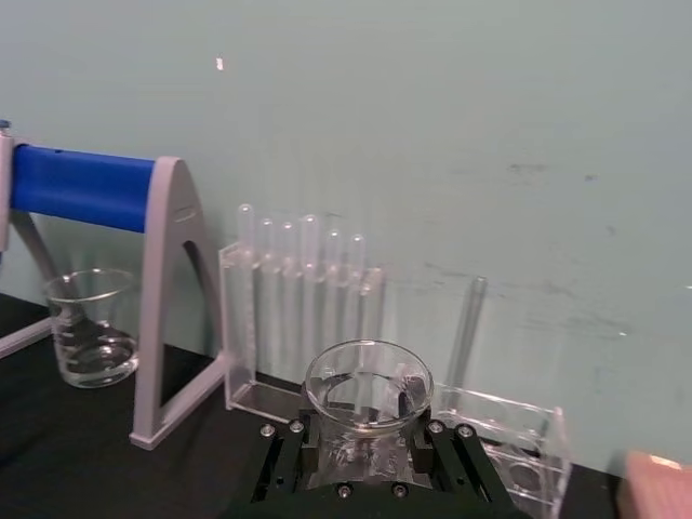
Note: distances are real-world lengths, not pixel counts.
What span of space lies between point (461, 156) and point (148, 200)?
28.0 centimetres

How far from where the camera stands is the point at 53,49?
1.650ft

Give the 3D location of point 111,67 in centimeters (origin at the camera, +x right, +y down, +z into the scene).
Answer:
(-26.3, -21.9, 48.0)

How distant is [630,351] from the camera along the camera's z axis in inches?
14.51

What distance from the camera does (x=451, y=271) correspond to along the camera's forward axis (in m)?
0.41

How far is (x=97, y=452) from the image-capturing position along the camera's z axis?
1.320 ft

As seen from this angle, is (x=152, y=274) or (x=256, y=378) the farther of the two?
(x=256, y=378)

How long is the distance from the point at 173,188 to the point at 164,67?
0.16 m

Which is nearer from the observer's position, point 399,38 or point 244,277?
point 399,38

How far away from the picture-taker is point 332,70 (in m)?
0.39

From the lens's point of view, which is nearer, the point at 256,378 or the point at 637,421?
the point at 637,421

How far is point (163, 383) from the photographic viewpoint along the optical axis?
1.664 feet

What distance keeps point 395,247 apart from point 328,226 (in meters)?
0.07

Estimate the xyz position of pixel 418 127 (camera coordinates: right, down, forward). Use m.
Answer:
(0.066, -0.117, 0.374)

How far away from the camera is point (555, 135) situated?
0.34m

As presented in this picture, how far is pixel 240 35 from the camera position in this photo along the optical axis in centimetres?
41.1

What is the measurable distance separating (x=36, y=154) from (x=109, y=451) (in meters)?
0.31

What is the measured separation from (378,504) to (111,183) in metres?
0.40

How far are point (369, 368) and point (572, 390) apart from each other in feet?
1.06

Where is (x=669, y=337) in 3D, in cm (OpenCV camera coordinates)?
(27.4, 6.6, 35.4)

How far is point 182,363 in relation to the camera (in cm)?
54.6
